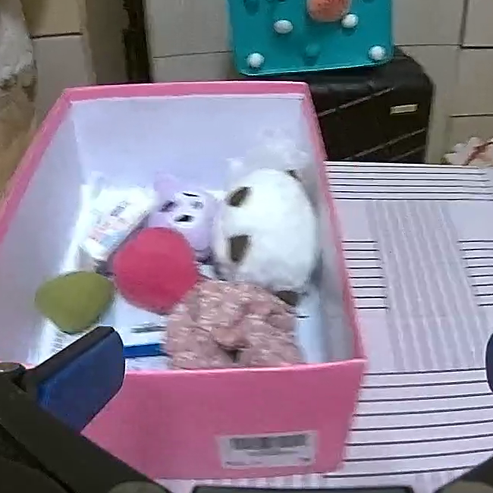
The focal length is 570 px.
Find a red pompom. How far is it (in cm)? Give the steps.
Location: (155, 271)
Edges: (125, 299), (185, 239)
Size in pixels = √((185 - 125)² + (299 - 239)²) = 85 px
True size ≈ 5.8 cm
Depth = focal length · true size / size in pixels = 570 · 5.8 / 85 = 38.9 cm
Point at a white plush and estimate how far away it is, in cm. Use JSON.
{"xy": [265, 230], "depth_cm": 35.9}
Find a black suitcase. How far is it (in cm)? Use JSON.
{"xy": [375, 114], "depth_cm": 107.2}
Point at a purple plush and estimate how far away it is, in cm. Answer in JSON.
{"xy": [185, 209], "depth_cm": 43.5}
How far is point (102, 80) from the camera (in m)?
1.333
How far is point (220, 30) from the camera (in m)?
1.161
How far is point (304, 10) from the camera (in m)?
0.968
